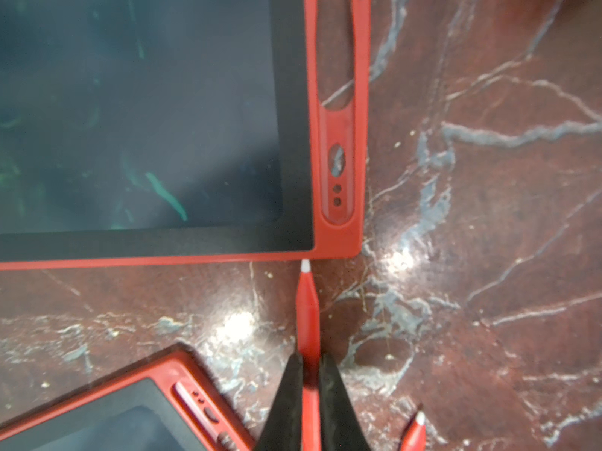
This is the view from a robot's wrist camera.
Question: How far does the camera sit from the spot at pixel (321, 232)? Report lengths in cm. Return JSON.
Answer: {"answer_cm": 8.1}

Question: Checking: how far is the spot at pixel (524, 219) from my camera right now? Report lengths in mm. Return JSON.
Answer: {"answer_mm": 78}

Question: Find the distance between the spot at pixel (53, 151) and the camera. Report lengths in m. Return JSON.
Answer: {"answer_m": 0.079}

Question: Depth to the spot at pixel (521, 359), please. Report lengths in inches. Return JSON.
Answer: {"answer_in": 3.7}

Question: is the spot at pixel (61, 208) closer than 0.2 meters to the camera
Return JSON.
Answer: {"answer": true}

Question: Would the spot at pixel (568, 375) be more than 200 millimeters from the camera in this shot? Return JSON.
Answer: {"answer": false}

